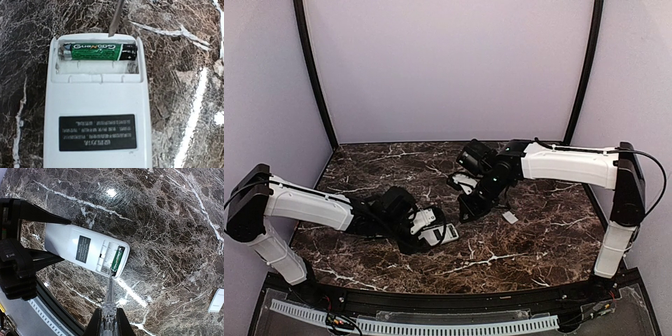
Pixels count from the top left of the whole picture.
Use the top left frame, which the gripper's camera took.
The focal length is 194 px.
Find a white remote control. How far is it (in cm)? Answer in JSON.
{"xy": [98, 161], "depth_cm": 8.7}
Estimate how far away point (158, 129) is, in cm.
13.2
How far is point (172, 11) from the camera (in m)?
0.15
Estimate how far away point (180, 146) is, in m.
0.13
